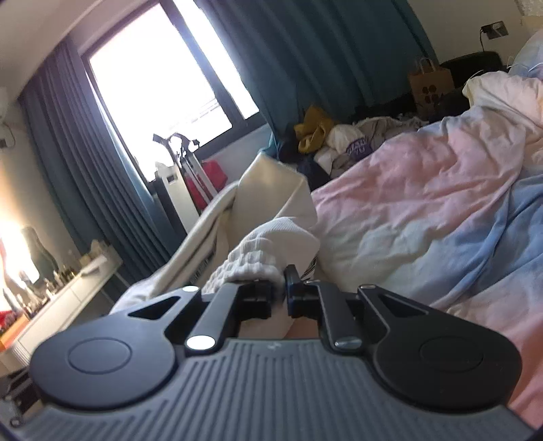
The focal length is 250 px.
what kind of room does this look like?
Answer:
a bedroom
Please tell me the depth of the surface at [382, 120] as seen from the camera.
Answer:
In camera coordinates, the surface at [382, 120] has a depth of 1.06 meters.
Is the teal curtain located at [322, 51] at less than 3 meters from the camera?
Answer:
yes
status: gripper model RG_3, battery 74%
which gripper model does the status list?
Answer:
RG_3
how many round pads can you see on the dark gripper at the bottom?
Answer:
there are two round pads, one on each side.
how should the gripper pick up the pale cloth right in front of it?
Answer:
pinch a fold gently and lift slowly so it doesn't snag or drag other things along.
